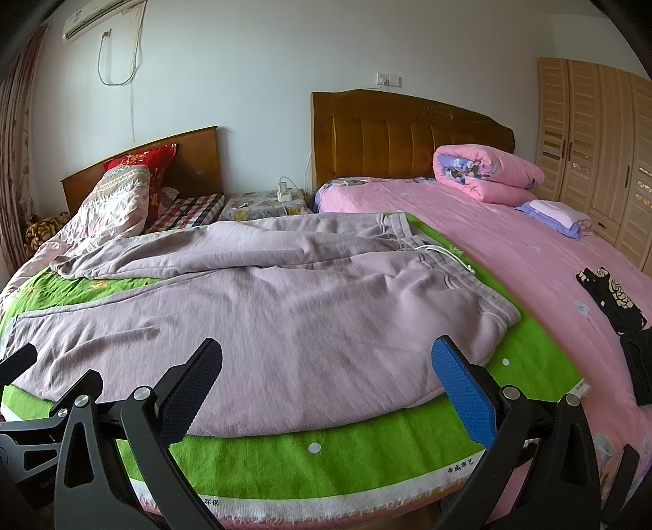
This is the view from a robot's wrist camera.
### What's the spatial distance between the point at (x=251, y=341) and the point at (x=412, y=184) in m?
1.34

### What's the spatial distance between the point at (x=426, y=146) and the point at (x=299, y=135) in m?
0.86

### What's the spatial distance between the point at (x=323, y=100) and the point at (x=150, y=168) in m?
1.12

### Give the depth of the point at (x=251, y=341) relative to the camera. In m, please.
0.25

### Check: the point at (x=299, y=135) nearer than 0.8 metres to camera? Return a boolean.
False

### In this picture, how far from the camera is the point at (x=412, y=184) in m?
1.33

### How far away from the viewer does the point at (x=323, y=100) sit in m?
1.30

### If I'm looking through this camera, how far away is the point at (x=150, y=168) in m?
1.12

